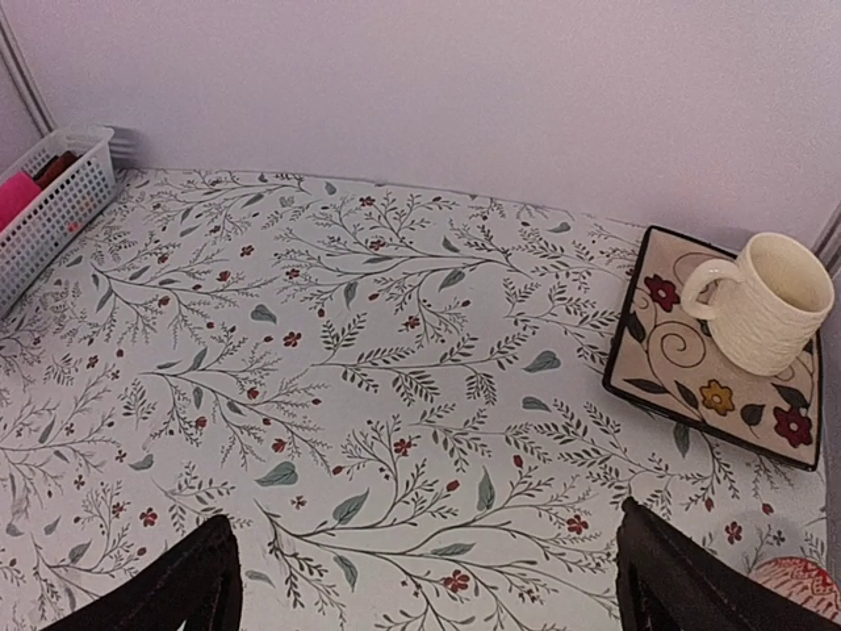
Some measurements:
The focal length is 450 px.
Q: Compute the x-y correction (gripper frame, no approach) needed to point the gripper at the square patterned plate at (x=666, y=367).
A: 0.201 metres to the right and 0.094 metres down
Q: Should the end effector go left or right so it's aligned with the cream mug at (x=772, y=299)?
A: right
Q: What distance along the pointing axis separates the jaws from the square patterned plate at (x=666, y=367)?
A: about 0.216 metres
